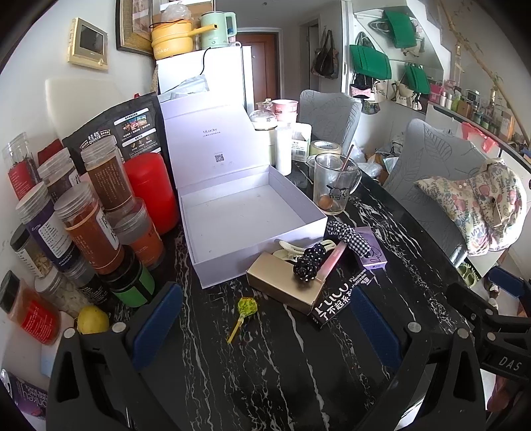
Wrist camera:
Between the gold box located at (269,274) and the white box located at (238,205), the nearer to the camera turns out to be the gold box.
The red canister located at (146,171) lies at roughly 11.8 inches from the camera.
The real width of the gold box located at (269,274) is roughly 2.0 inches.
